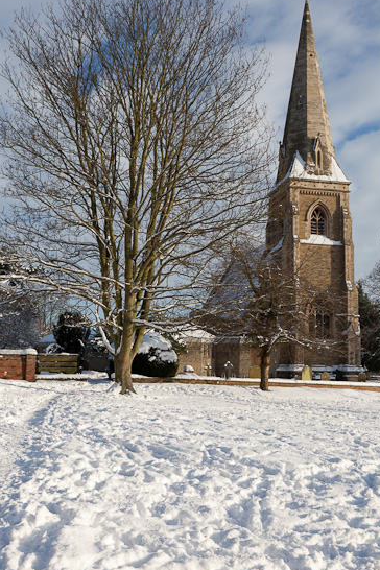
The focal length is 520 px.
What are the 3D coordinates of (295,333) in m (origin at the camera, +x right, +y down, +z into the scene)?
(4.07, 1.88, 19.70)

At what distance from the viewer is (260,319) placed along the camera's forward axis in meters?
18.8

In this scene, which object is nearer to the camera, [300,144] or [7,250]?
[7,250]

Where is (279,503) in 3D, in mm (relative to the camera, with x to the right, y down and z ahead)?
(716, 1753, 4001)

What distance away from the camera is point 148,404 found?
38.5 ft

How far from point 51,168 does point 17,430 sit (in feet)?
26.2

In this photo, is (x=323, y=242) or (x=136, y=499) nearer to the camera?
(x=136, y=499)

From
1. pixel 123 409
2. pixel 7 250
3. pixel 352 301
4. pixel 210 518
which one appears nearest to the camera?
pixel 210 518

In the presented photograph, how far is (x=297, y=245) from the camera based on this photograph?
3846 centimetres

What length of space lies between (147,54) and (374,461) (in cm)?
1205

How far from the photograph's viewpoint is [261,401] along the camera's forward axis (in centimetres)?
1443

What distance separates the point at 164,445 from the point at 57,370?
1462cm

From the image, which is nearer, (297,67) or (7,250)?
(7,250)

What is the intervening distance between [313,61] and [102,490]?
4545cm

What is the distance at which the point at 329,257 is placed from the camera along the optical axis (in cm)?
4041

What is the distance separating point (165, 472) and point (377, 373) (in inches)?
1509

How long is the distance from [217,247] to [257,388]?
25.1ft

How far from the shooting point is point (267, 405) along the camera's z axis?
12.9m

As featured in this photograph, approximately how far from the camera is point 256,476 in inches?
187

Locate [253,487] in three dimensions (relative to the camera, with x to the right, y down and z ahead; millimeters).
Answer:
(559, 1790, 4435)

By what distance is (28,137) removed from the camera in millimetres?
13773

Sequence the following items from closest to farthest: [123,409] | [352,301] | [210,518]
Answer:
[210,518]
[123,409]
[352,301]

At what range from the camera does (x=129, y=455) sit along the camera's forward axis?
5662 millimetres
